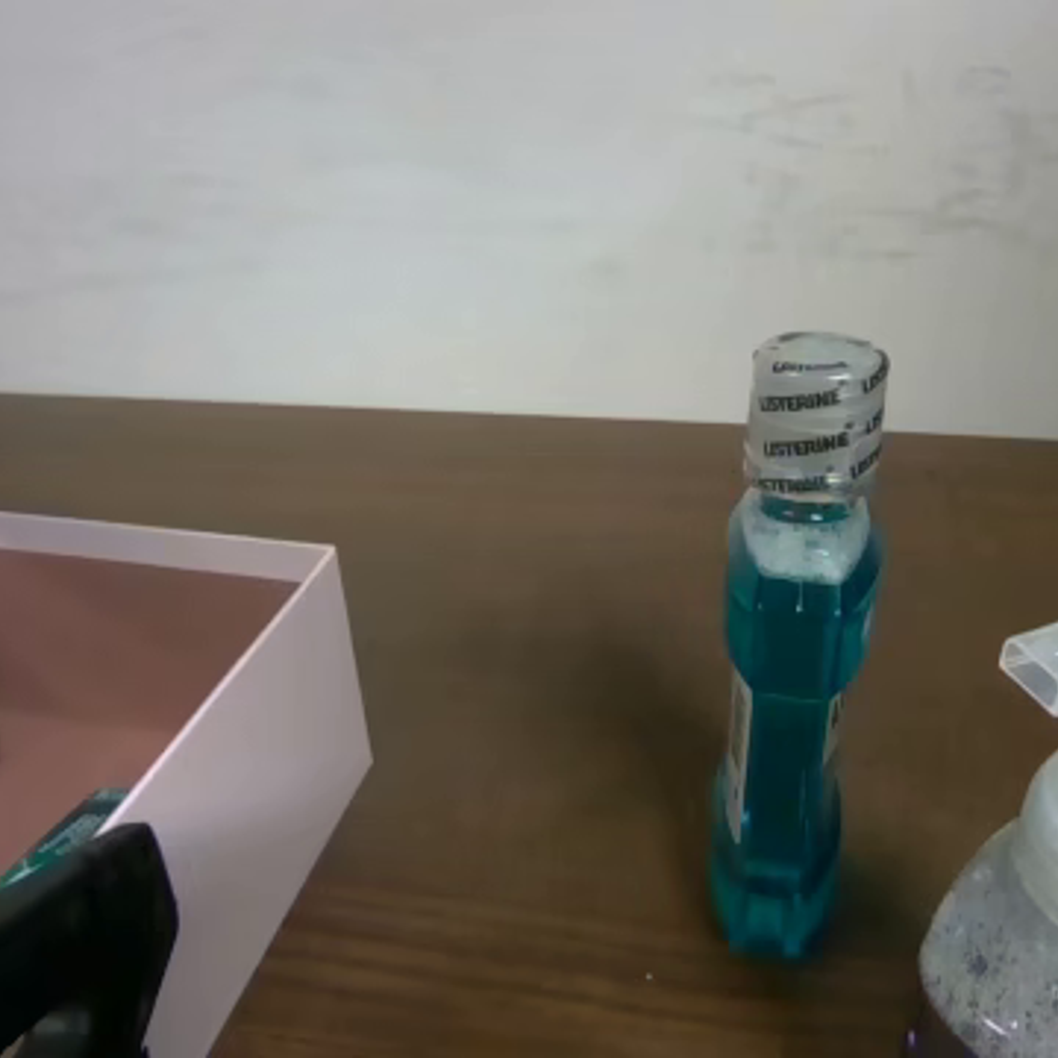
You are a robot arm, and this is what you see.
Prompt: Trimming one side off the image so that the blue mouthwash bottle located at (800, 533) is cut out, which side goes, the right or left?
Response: right

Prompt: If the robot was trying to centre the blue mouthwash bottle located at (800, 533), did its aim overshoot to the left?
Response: yes

